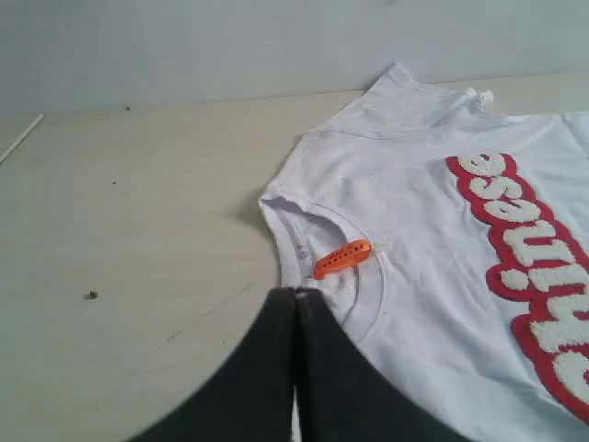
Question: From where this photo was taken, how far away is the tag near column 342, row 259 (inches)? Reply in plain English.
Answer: By my estimate, the tag near column 342, row 259 is 14.1 in from the camera.

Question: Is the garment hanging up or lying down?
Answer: Lying down, loosely spread out

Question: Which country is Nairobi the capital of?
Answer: Nairobi is the capital of Kenya.

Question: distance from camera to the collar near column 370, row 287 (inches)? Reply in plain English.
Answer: Along the camera's viewing axis, the collar near column 370, row 287 is 13.7 in out.

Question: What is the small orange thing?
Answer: A tag at the garment's neck

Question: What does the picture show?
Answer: A white garment with fuzzy red and white lettering lies on a pale wooden surface, with a dark gripper at the bottom of the view.

